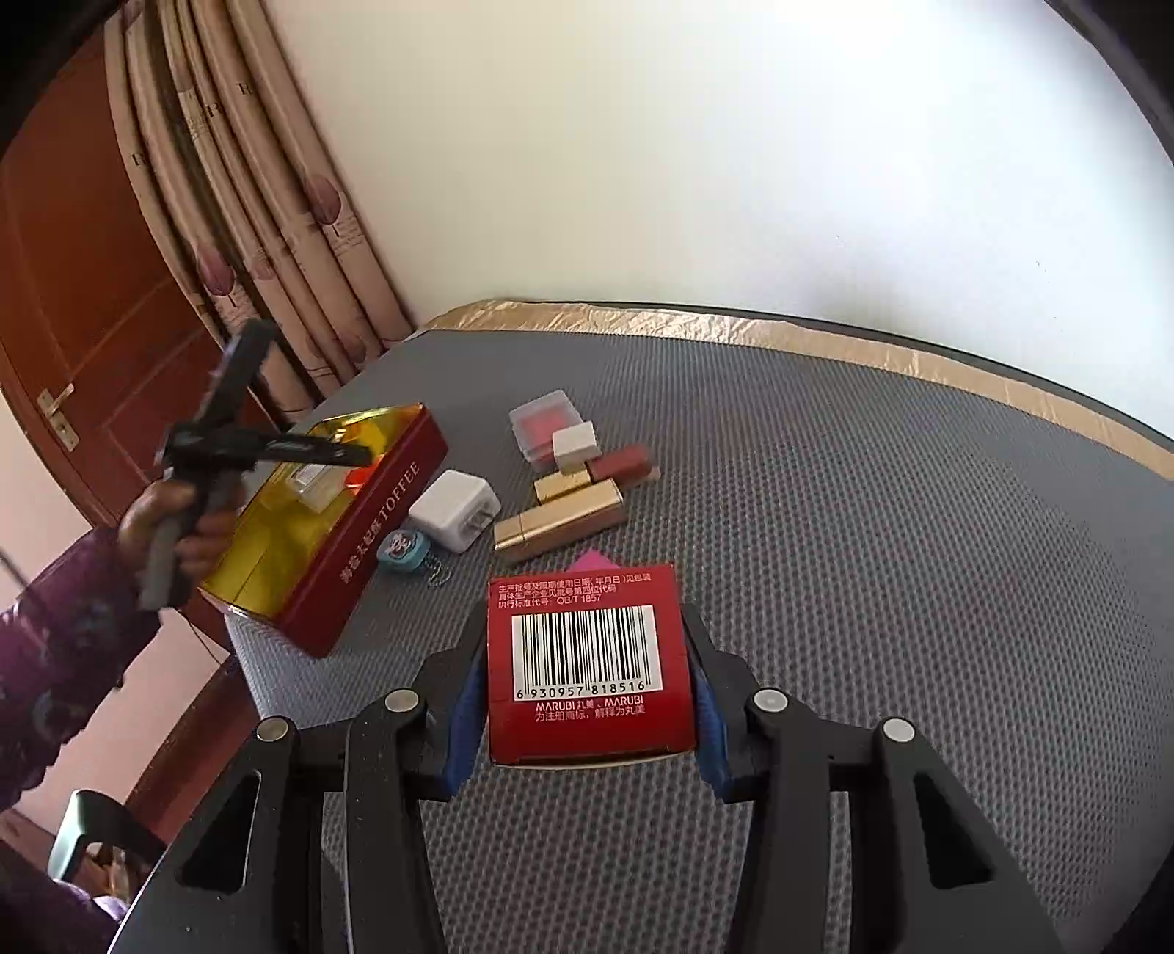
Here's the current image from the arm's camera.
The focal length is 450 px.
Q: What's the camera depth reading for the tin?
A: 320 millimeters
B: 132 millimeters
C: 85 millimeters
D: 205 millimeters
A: A
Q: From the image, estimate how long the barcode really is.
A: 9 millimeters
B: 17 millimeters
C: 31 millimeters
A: C
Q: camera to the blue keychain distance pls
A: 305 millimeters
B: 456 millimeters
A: A
